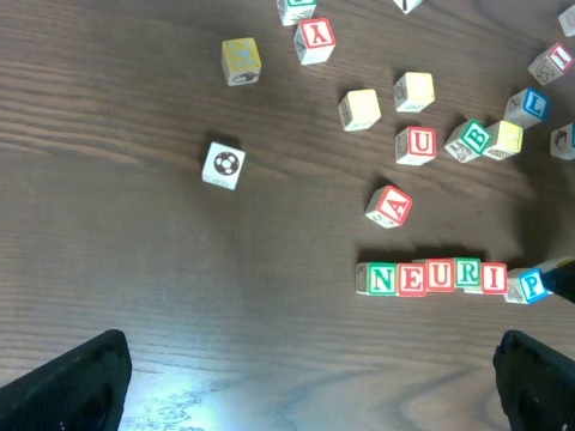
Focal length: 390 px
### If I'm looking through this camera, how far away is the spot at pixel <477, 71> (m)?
~0.443 m

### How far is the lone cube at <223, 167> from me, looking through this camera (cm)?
~34.0 cm

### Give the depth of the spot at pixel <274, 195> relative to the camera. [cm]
~37.5 cm

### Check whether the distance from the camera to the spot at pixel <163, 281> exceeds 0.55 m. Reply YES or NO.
NO

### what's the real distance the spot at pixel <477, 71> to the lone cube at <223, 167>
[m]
~0.323 m

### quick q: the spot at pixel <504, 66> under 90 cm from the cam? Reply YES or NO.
YES

